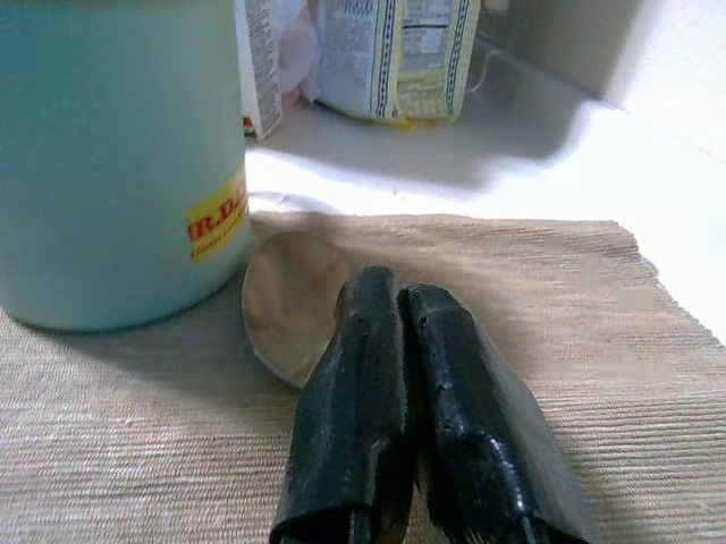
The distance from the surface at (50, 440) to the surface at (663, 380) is 13.8cm.
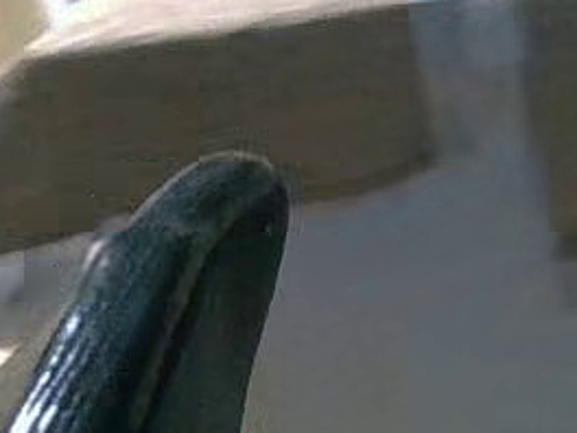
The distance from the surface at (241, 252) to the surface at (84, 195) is 31.7cm.
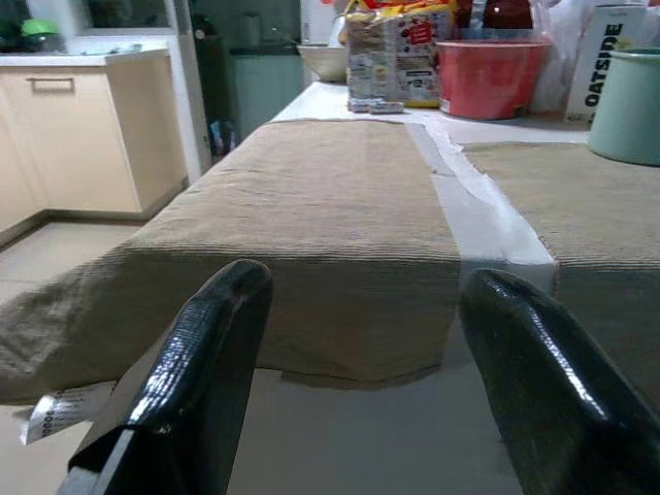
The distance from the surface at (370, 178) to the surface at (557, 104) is 30.2cm.
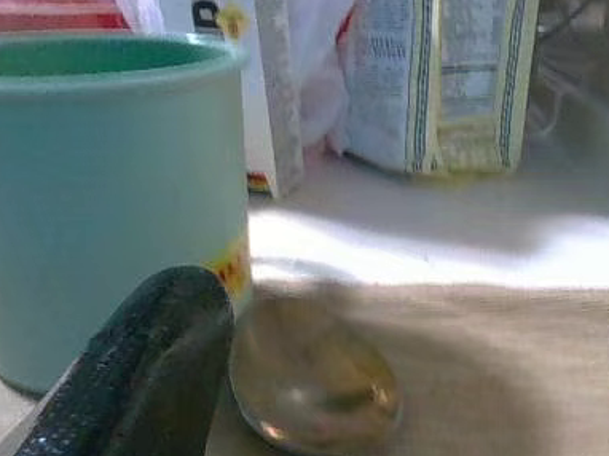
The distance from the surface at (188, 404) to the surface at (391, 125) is 24.1cm.
